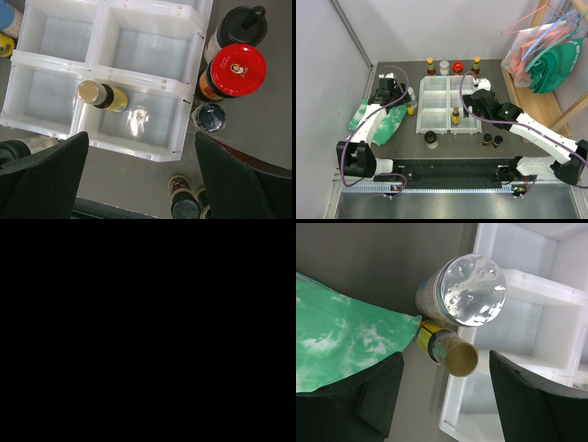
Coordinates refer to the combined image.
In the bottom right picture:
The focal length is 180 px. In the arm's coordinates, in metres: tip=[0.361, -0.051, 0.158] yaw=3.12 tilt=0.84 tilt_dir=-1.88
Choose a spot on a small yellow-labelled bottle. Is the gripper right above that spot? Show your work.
Small yellow-labelled bottle: at (453, 355)
Going straight down, the gripper lands at: (445, 355)
Error right in the picture ≈ 0.002 m
Error up in the picture ≈ 0.002 m
Picture right, in the arm's axes = (cos(yaw), sin(yaw)) = (cos(3.12), sin(3.12)) = (-1.000, 0.022)
Picture up, in the arm's axes = (-sin(yaw), cos(yaw)) = (-0.022, -1.000)
Move = error right × picture right + error up × picture up = 0.002 × (-1.000, 0.022) + 0.002 × (-0.022, -1.000) = (-0.002, -0.002) m
New position = tip + move = (0.361, -0.051) + (-0.002, -0.002) = (0.359, -0.053) m
Distance to move = √((-0.002)² + (-0.002)²) = 0.003 m
Lined up (within 0.02 m)? 0.003 < 0.02, so yes
